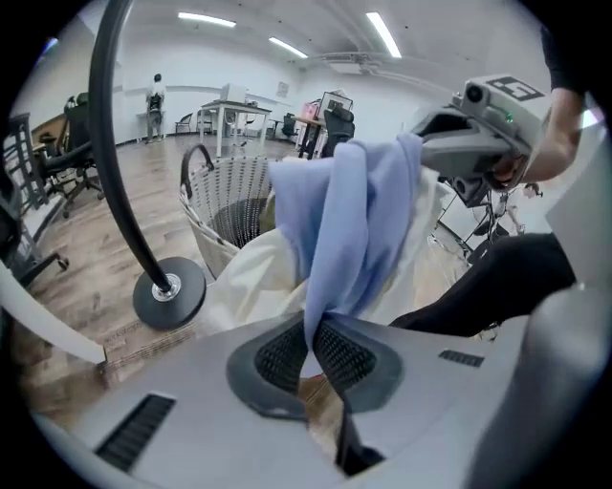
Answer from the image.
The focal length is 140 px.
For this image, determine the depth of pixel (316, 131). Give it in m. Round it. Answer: About 1.76 m from the camera.
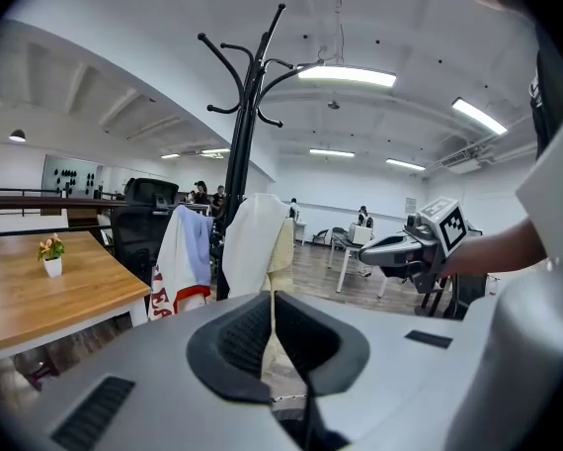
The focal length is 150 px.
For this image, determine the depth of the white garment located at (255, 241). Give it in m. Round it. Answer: About 0.29 m from the camera.
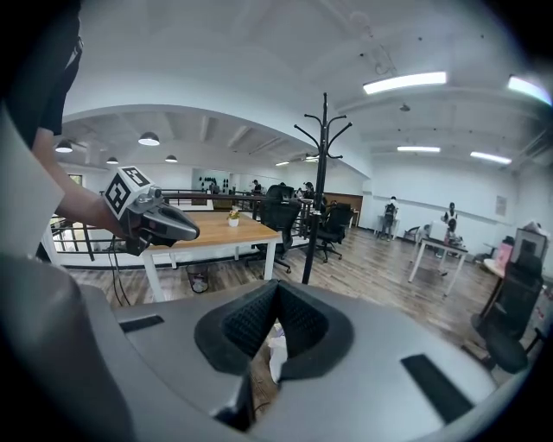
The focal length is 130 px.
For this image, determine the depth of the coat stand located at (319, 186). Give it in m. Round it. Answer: About 0.79 m from the camera.
